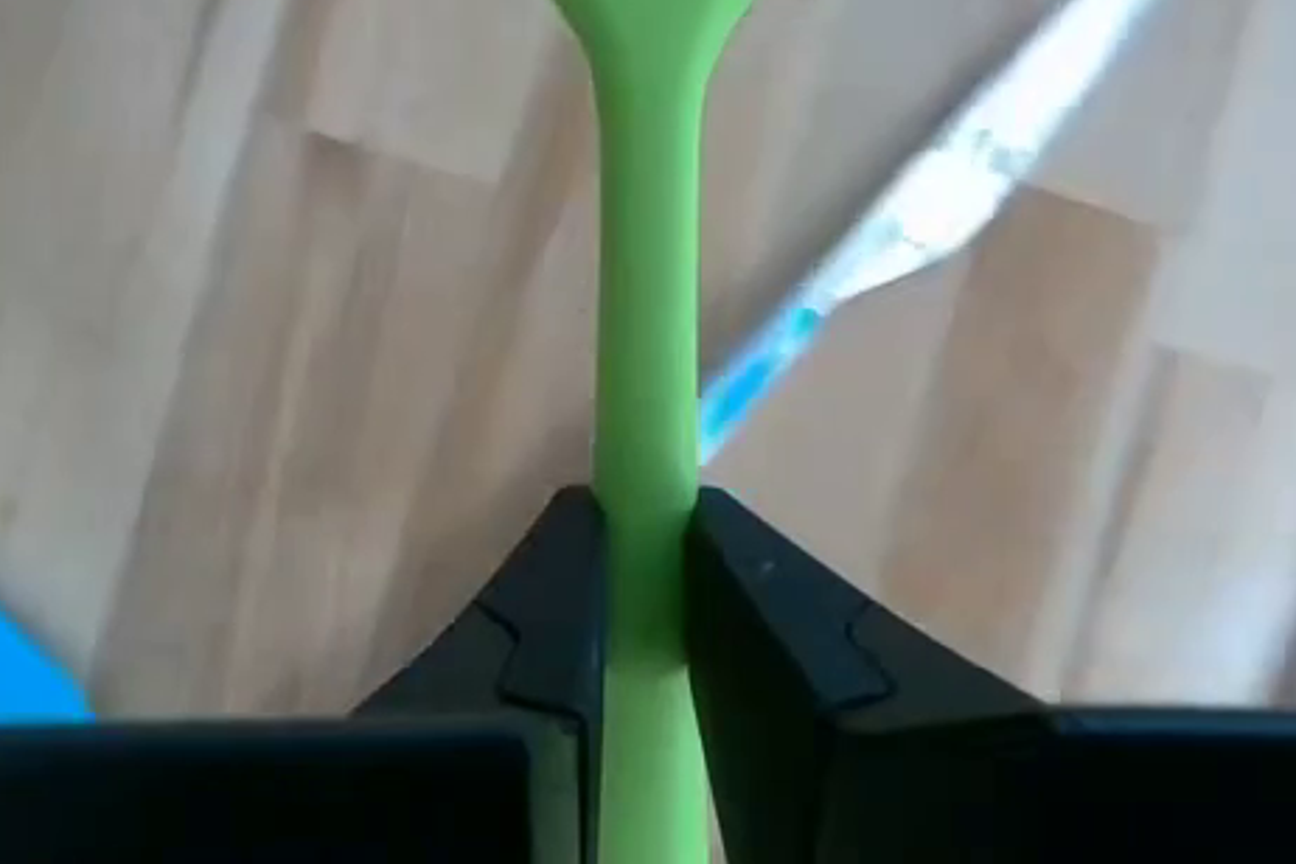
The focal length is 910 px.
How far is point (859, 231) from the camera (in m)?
0.169
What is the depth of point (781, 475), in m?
0.168
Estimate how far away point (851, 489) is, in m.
0.170
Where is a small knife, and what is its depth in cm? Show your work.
Location: (946, 194)
Edges: (917, 152), (989, 219)
Size in pixels = √((989 - 917)² + (219 - 152)²) = 98 px
Actual size ≈ 1.9 cm
Depth = focal length · actual size / size in pixels = 910 · 1.9 / 98 = 17.6 cm
